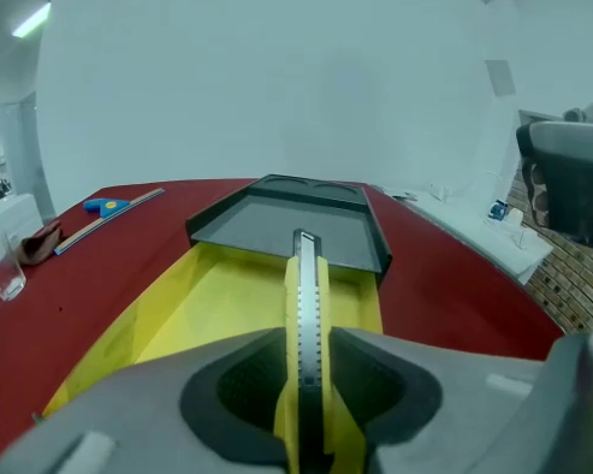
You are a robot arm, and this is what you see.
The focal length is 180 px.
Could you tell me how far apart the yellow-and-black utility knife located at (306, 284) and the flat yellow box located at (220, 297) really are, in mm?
122 millimetres
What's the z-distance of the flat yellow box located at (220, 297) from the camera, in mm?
194 millimetres
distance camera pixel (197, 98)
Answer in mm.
502 millimetres
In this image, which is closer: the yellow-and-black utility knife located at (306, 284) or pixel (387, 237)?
The yellow-and-black utility knife located at (306, 284)
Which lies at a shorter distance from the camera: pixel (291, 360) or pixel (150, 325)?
Pixel (291, 360)
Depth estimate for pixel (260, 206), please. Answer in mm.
288 millimetres
